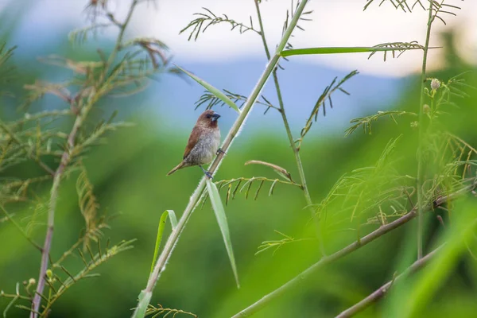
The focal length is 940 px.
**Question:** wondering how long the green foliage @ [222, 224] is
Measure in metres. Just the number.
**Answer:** 0.15

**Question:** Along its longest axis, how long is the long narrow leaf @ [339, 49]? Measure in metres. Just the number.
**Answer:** 0.19

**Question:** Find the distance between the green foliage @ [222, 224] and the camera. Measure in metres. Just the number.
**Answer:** 1.24

